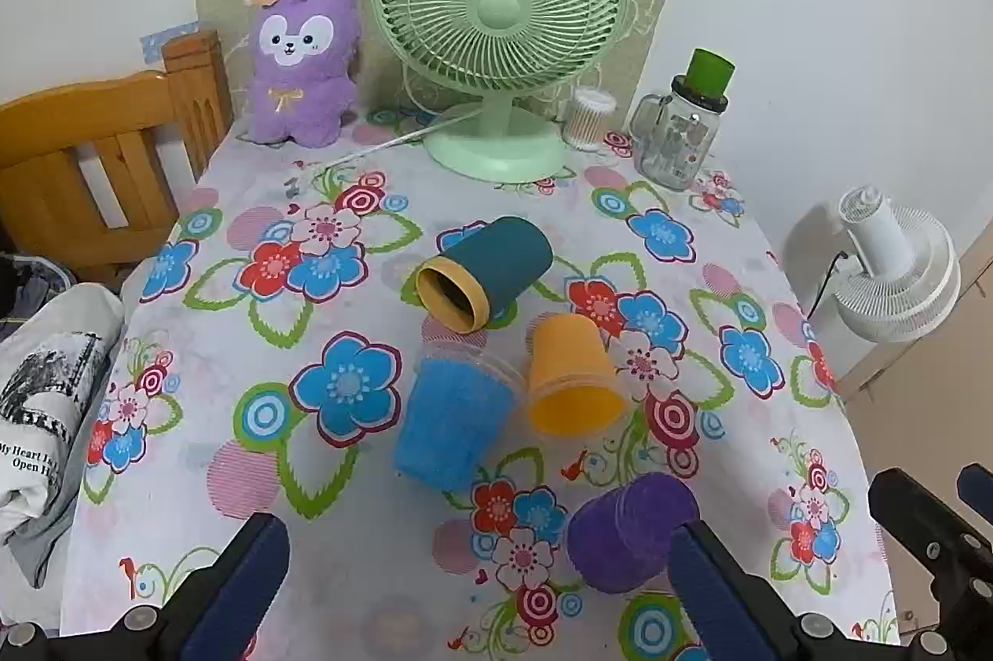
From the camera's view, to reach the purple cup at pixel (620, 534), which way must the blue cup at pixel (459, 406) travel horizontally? Right.
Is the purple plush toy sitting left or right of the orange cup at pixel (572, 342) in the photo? Left.
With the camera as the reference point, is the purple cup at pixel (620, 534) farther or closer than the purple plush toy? Closer.
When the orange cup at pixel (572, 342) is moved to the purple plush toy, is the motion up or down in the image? Up.
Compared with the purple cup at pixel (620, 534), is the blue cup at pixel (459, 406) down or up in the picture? Up.
